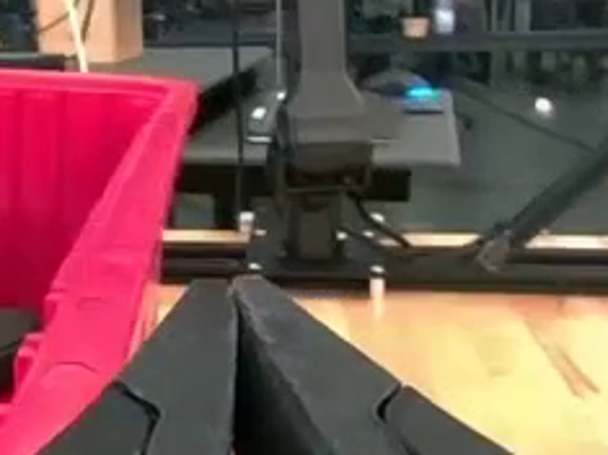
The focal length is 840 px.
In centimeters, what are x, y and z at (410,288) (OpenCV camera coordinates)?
(9.0, 5.3, 78.2)

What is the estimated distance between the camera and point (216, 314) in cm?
9.2

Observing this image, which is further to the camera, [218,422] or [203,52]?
[203,52]

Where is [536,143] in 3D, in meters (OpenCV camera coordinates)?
(1.002, -0.379, 3.923)

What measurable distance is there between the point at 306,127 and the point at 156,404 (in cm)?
65.9

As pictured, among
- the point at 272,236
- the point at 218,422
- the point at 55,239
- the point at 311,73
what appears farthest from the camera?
the point at 272,236

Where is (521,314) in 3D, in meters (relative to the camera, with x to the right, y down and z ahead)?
(0.173, 0.070, 0.737)

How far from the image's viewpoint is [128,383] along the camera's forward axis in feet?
0.24

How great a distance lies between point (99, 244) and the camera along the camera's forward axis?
220mm

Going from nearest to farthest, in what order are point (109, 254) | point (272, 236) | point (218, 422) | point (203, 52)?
point (218, 422)
point (109, 254)
point (272, 236)
point (203, 52)

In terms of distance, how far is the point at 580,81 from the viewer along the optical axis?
3.85 m

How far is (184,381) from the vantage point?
2.92 inches

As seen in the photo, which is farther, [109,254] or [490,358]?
[490,358]

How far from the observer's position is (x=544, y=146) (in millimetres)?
3932

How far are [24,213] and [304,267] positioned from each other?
0.27 meters

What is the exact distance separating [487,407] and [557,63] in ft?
11.43

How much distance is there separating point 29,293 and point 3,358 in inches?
3.85

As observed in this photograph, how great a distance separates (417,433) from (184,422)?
18mm

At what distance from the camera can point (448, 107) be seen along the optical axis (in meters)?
1.41

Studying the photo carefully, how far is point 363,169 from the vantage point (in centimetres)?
75.3

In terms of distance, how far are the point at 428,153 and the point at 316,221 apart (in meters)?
0.33

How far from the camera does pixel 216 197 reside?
1.08m

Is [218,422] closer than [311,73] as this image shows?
Yes
